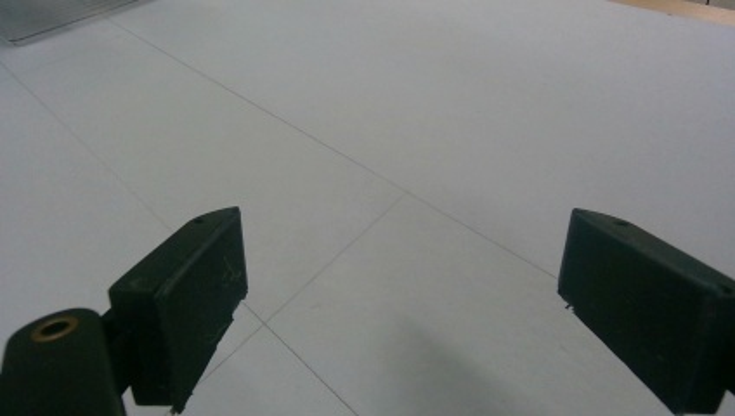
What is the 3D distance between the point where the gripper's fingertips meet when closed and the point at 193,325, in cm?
6.0

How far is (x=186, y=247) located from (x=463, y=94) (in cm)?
21.5

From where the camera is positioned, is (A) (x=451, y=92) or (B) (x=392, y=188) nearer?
(B) (x=392, y=188)

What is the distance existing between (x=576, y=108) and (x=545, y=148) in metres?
0.047

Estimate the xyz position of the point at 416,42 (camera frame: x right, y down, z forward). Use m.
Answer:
(0.040, -0.131, 0.296)

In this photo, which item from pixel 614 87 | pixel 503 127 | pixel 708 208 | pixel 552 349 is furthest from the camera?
pixel 614 87

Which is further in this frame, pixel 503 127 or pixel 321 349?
pixel 503 127

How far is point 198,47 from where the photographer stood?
0.988 feet

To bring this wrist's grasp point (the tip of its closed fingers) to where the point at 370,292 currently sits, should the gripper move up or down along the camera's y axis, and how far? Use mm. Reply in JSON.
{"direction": "down", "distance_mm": 27}

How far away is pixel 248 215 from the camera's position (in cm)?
18.7

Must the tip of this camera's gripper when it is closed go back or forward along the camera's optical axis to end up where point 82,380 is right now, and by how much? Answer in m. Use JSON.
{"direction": "back", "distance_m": 0.061}

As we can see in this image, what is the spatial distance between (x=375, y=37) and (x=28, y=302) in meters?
0.275

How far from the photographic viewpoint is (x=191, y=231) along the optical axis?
8.3cm

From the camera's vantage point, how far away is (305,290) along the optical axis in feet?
0.523

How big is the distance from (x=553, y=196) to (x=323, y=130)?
0.133 m

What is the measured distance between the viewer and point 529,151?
210mm

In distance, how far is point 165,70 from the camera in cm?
28.1

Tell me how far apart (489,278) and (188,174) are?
0.545 feet

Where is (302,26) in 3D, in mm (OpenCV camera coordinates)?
(-54, -156, 320)

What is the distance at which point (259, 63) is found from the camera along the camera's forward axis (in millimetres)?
283

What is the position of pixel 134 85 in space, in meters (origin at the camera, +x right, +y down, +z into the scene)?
(-0.166, -0.089, 0.268)

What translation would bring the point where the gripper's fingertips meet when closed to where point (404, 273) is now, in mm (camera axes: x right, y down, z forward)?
(8, 19, 51)

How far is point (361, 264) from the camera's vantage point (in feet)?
0.547

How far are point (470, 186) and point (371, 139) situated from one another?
0.210 ft

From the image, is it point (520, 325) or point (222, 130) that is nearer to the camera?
point (520, 325)

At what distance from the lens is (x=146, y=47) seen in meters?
0.305

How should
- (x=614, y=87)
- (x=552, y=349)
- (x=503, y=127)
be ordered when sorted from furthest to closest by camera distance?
(x=614, y=87) → (x=503, y=127) → (x=552, y=349)
